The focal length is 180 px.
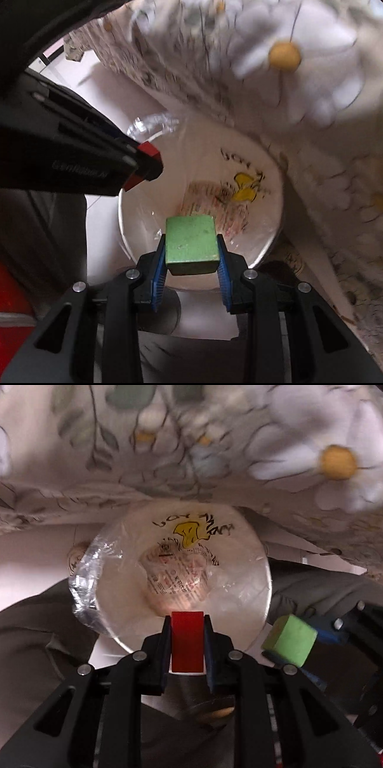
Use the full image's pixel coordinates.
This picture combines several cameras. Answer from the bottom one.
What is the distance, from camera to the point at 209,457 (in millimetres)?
62

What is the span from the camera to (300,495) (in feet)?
0.254

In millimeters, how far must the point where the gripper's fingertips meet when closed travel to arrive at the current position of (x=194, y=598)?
356

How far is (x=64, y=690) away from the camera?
0.157 ft

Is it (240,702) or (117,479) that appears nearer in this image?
(240,702)

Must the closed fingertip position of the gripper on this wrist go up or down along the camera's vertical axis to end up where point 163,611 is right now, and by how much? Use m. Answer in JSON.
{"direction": "down", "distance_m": 0.060}

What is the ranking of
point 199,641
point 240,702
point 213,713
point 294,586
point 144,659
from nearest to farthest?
point 240,702 < point 144,659 < point 199,641 < point 213,713 < point 294,586

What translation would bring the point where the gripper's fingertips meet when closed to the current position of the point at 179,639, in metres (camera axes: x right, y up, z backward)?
(-0.004, -0.002, 0.026)

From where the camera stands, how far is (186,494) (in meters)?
0.106

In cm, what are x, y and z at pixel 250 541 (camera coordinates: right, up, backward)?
(8.6, 5.1, -24.8)

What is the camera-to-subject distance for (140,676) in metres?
0.068

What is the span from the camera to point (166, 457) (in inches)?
2.49

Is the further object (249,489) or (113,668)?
(249,489)

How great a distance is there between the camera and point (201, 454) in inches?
2.42

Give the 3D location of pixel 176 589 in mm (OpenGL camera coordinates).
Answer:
(-41, -34, -495)

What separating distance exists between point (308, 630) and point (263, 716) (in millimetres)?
90

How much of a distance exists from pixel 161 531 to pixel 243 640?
9.45 inches

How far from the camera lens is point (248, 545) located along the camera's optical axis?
0.844ft

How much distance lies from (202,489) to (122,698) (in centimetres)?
10.8

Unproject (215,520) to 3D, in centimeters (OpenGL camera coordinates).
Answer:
(3.9, 8.7, -27.2)

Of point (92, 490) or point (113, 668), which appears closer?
point (113, 668)

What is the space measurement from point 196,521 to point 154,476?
0.763 ft

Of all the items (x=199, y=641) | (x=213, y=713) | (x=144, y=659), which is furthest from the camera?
(x=213, y=713)

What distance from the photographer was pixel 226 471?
0.072 metres

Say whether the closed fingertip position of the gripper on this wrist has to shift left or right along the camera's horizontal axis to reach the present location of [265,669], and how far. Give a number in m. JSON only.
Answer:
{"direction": "right", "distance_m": 0.038}

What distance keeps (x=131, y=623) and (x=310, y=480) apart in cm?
26.6

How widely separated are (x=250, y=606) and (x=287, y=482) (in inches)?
9.16
